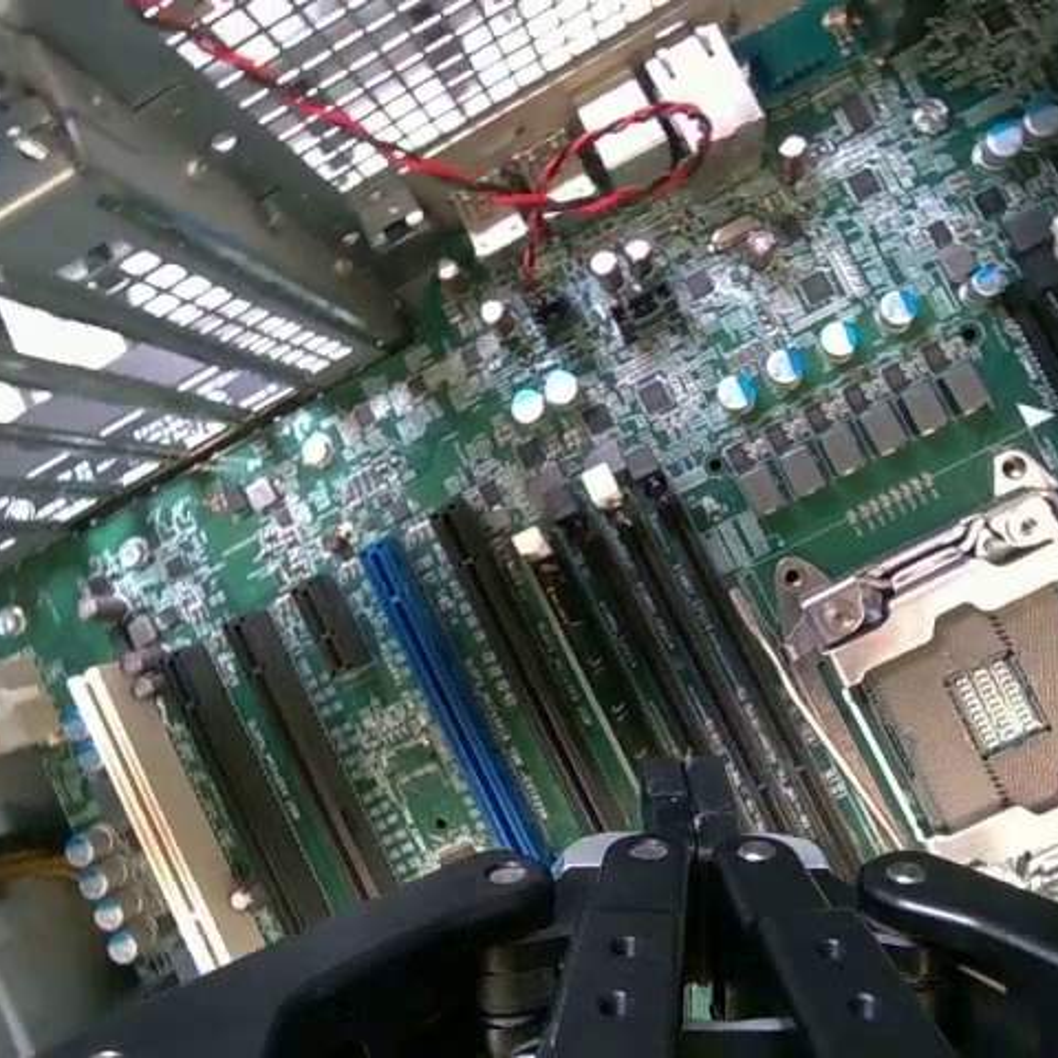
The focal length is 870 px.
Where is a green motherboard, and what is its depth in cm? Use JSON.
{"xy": [889, 208], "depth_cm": 20.3}
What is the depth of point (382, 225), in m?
0.191
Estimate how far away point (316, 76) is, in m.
0.144
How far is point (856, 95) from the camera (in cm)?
20.3
